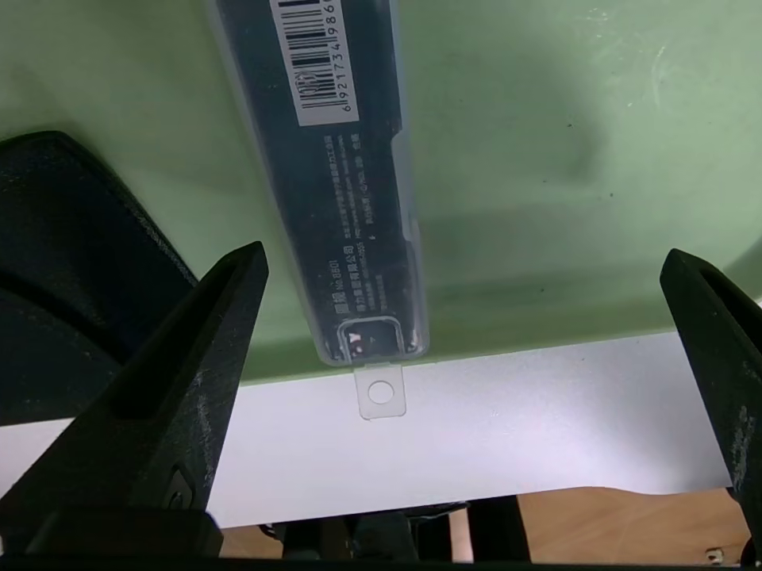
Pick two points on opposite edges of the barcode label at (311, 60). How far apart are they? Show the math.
Physical span ≈ 1.3 cm
Edges: (285, 65), (348, 54)
Apparent span = √((348 - 285)² + (65 - 54)²) = 64 px
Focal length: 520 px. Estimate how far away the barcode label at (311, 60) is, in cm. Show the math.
Distance = focal length · physical span / apparent span = 520 · 1.3 / 64 = 10.6 cm
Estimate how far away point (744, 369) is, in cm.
9.1
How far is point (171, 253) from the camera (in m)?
0.147
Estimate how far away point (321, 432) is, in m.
0.222
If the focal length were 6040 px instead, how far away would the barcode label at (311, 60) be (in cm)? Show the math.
Distance = focal length · physical span / apparent span = 6040 · 1.3 / 64 = 122.7 cm
